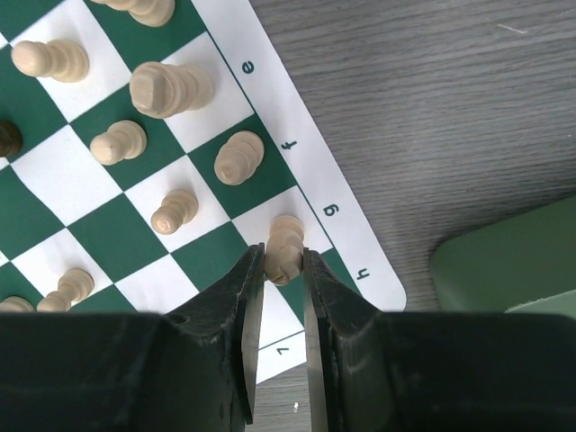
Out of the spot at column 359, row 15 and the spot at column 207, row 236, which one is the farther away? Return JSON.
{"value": "spot at column 207, row 236"}
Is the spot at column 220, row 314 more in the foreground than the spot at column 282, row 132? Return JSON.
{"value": true}
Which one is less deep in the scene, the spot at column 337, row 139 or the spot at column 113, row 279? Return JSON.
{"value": "spot at column 337, row 139"}
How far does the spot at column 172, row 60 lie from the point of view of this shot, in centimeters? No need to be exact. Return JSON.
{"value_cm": 15}
